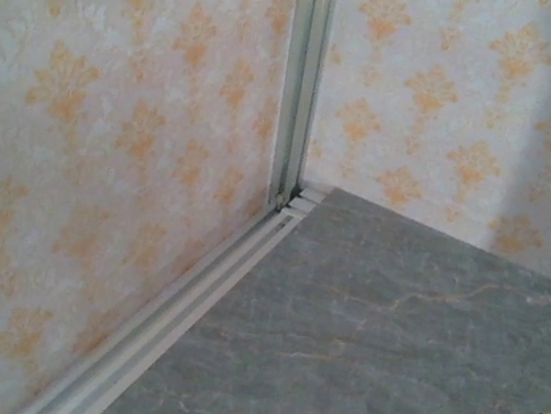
proximity winner the point at (164, 218) vs the point at (401, 390) - The point at (401, 390)
proximity winner the point at (489, 64) vs the point at (531, 409) - The point at (531, 409)
proximity winner the point at (304, 62) vs the point at (510, 320) - The point at (510, 320)
distance between the point at (510, 320) and the point at (489, 64) - 26.1 centimetres
the point at (317, 77) observed depth - 63.2 centimetres
